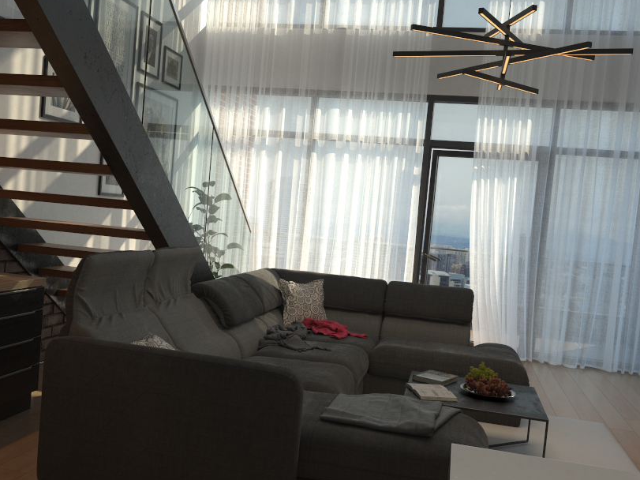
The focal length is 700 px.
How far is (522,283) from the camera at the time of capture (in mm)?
6626

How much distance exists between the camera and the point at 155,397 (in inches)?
104

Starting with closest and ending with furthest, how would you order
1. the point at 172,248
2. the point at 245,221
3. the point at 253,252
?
the point at 172,248, the point at 245,221, the point at 253,252

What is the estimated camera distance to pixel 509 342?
6.57m

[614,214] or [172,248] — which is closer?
[172,248]

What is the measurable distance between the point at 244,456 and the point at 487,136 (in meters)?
4.84

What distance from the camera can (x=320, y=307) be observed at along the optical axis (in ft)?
17.1

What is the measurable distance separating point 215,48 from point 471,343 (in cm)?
398

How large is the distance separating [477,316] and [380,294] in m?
1.59

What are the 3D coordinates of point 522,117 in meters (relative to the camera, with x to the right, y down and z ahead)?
(1.88, -1.14, 6.65)

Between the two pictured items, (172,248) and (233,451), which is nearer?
(233,451)

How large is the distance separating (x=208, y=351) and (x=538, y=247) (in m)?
4.03

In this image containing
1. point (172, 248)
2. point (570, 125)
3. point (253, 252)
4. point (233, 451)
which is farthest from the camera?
point (253, 252)

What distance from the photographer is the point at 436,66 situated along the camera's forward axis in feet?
22.8

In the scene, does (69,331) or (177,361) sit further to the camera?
(69,331)

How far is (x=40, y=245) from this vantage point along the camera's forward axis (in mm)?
4491

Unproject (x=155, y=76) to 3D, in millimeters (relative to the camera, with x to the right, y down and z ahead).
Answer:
(-877, -870, 3703)

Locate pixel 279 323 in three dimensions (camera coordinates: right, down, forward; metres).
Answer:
(-0.29, 0.59, 4.95)

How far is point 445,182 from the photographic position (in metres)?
7.25

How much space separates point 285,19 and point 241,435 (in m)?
5.33

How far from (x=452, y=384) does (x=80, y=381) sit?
6.93ft

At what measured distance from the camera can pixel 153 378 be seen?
2643mm

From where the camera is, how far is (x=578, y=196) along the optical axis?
21.6ft
